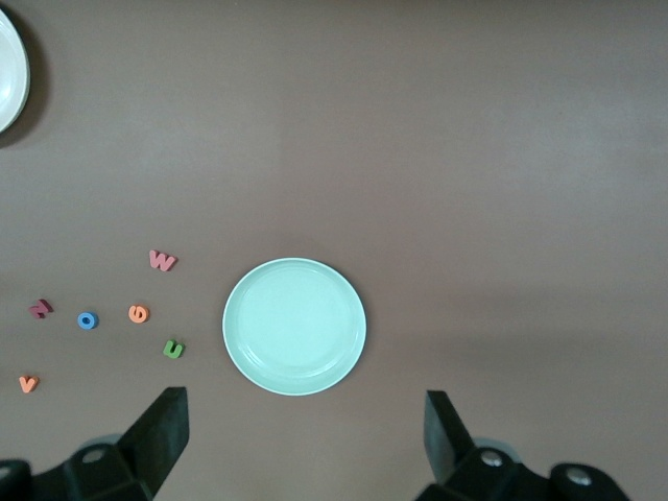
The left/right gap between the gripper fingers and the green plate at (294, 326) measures 4.5cm left.
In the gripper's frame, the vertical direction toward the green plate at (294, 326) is down.
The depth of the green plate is 57.9cm.
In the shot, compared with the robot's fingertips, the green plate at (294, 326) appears higher.
